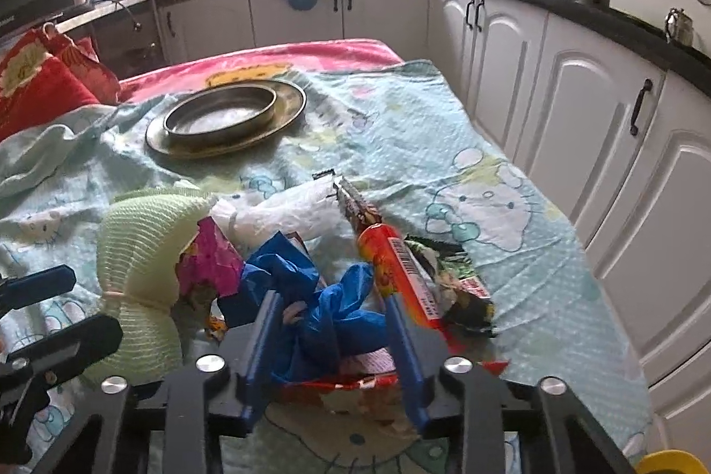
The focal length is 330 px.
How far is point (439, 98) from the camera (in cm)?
39.7
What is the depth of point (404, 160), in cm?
29.5
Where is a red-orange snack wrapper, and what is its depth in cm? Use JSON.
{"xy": [404, 276], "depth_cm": 17.1}
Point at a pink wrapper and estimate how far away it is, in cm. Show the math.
Location: (208, 263)
Edge pixels: (209, 287), (211, 217)
Apparent span = √((211 − 209)² + (287 − 217)²) = 70 px
Physical span ≈ 2.9 cm
Distance = focal length × physical span ÷ apparent span = 330 × 2.9 ÷ 70 = 13.7 cm
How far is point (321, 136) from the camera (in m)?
0.331
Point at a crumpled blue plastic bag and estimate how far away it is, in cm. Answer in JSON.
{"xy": [323, 314], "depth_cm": 13.1}
